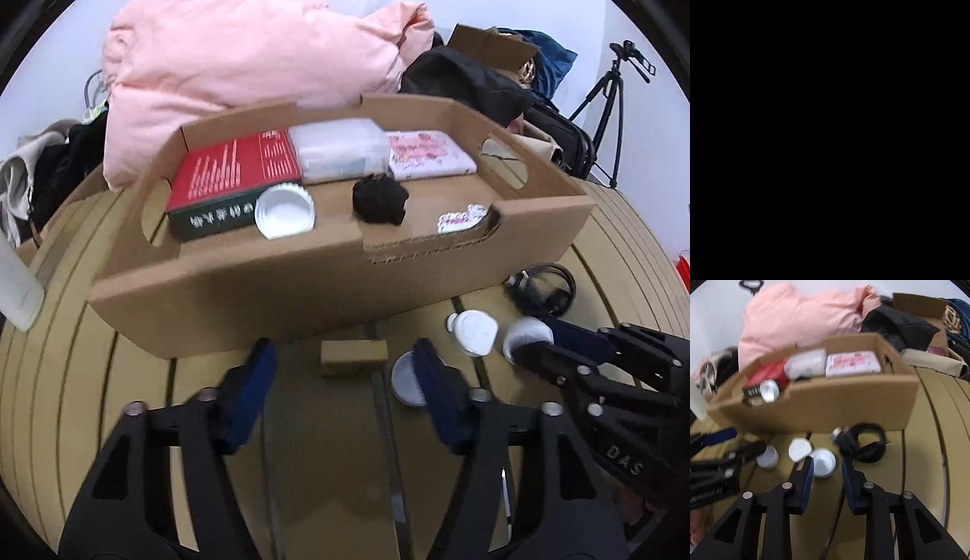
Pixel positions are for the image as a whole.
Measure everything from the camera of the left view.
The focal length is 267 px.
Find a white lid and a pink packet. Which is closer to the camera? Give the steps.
White lid: pixel (284, 212), depth ≈ 16.7 cm
Pink packet: pixel (427, 152), depth ≈ 24.0 cm
Depths: 16.7 < 24.0
Closer to the camera: white lid
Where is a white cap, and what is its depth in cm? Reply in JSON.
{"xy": [402, 381], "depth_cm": 11.8}
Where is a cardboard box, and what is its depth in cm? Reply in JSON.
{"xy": [302, 283], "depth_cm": 10.3}
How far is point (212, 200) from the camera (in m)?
0.164
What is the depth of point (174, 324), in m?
0.101
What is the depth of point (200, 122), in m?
0.200
